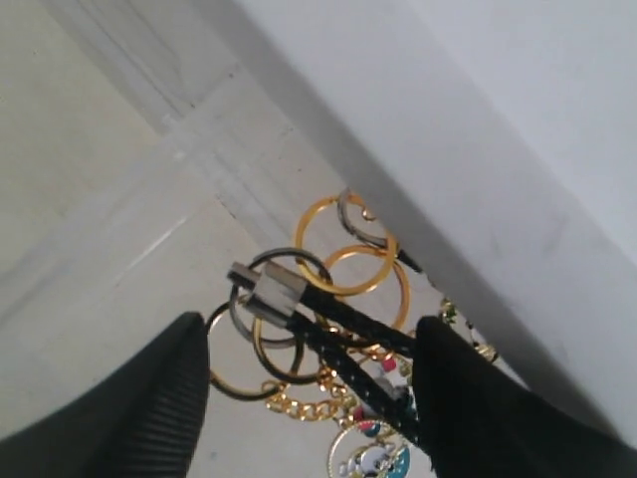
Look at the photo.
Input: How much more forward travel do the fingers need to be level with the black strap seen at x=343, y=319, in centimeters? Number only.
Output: 1.2
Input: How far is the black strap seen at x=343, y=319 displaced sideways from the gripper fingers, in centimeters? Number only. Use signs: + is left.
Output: -0.8
